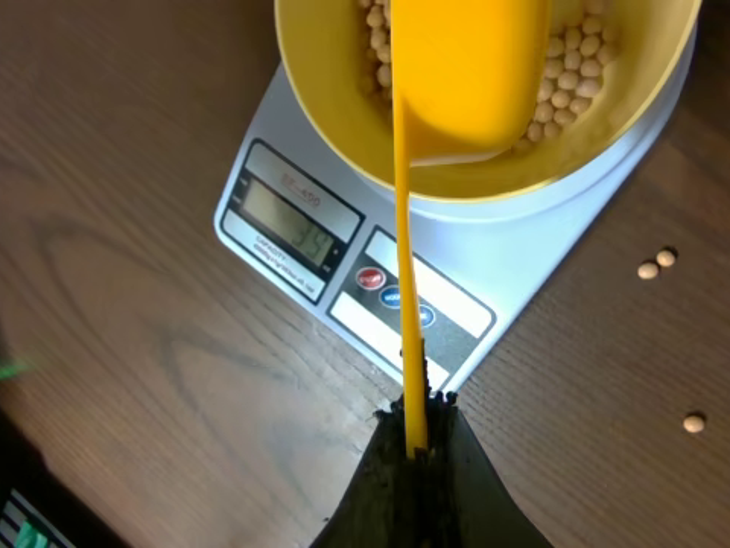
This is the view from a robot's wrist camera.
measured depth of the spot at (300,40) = 16.1 centimeters.
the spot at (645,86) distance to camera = 12.4 centimeters.
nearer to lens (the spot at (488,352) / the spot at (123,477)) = The spot at (488,352).
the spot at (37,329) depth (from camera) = 35.8 centimeters.
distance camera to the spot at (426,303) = 22.2 centimeters.
